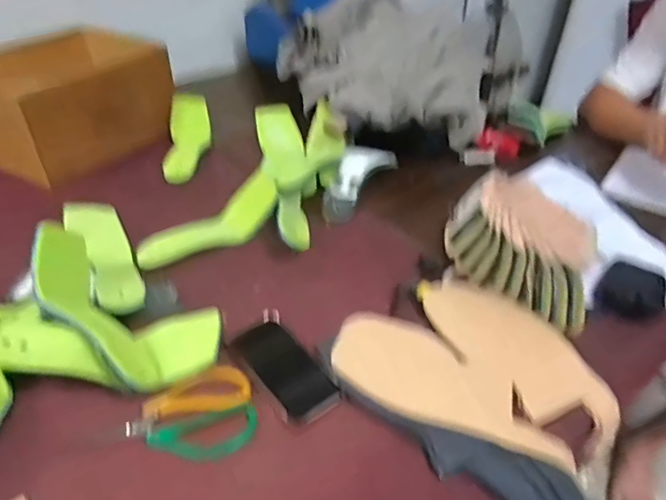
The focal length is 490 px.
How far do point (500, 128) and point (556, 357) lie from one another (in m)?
0.607

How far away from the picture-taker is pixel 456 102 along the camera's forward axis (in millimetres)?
853

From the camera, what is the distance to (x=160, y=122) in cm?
98.5

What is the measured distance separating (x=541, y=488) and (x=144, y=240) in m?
0.608

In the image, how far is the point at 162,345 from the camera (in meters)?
0.567

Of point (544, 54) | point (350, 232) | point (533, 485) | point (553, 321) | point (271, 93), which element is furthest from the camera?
point (544, 54)

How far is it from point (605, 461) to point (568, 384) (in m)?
0.769

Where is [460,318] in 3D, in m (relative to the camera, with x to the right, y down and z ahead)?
(0.160, 0.086, 0.615)

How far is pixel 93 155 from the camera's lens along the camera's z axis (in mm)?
890

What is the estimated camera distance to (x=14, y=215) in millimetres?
1072

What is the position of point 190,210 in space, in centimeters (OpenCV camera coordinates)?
(-24.0, -6.7, 82.5)

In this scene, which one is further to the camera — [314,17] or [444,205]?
[314,17]

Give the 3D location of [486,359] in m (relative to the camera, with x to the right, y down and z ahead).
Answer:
(0.180, 0.129, 0.575)

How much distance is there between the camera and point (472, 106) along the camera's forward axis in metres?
0.863

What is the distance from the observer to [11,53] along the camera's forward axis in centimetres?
83.8

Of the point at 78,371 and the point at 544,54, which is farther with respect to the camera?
the point at 544,54

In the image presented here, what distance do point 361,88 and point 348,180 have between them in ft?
0.708

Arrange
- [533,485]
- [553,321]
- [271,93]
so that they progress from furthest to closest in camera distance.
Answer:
[271,93], [553,321], [533,485]

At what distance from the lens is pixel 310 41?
3.479 ft

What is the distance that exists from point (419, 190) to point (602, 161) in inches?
17.07

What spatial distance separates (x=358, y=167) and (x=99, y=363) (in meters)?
0.517

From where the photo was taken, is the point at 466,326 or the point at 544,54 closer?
the point at 466,326

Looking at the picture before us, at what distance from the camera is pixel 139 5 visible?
1.233 m
